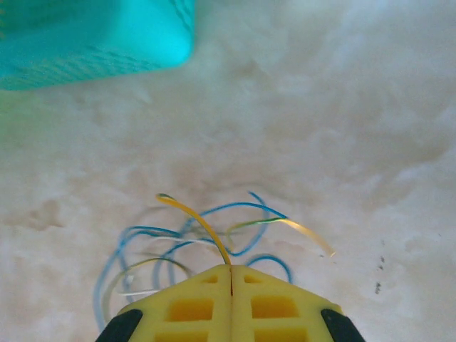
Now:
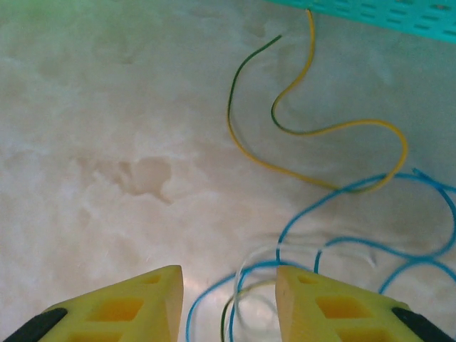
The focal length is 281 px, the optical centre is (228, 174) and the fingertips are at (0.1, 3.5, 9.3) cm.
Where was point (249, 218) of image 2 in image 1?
[107, 215]
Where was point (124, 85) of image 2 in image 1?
[23, 161]
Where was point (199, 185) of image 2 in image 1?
[76, 207]
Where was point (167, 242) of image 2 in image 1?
[68, 254]
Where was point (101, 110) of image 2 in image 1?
[13, 182]
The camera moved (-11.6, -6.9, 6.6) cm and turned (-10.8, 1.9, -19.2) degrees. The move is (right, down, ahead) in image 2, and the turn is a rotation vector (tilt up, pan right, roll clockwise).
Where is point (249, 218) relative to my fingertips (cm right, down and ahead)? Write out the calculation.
Match in image 1: (107, 215)
Lens distortion: small
Without the rotation = (107, 215) rotated by (10.8, -1.9, 19.2) degrees = (97, 119)
Parallax in x = 97 - 249 = -152 px
Pixels from centre = 97 - 228 = -131 px
Depth = (focal length * move right - pixels from centre * move ahead) / parallax = (281 * (-11.6) - (-131) * 6.6) / (-152) = (-3259.6 - (-864.6)) / (-152) = -2395 / (-152) = 15.8 cm
Right of the camera = (x - centre x) * depth / focal length = (249 - 228) * 15.8 / 281 = 1.2 cm
Down from the camera = (y - centre y) * depth / focal length = (218 - 174) * 15.8 / 281 = 2.5 cm
From the fingertips = (right, down, depth) - fingertips = (1.2, 2.5, 15.8) - (0.1, 3.5, 9.3) = (1.1, -1.0, 6.5) cm
Would closing now pinch that exact spot? no
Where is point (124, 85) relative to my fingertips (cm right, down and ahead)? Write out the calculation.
Match in image 1: (23, 161)
Lens distortion: small
Without the rotation = (23, 161) rotated by (10.8, -1.9, 19.2) degrees = (24, 32)
Parallax in x = 24 - 124 = -100 px
Pixels from centre = 24 - 228 = -204 px
Depth = (focal length * move right - pixels from centre * move ahead) / parallax = (281 * (-11.6) - (-204) * 6.6) / (-100) = (-3259.6 - (-1346.4)) / (-100) = -1913.2 / (-100) = 19.1 cm
Right of the camera = (x - centre x) * depth / focal length = (124 - 228) * 19.1 / 281 = -7.1 cm
Down from the camera = (y - centre y) * depth / focal length = (85 - 174) * 19.1 / 281 = -6.0 cm
From the fingertips = (right, down, depth) - fingertips = (-7.1, -6.0, 19.1) - (0.1, 3.5, 9.3) = (-7.2, -9.5, 9.8) cm
Would closing now pinch that exact spot? no
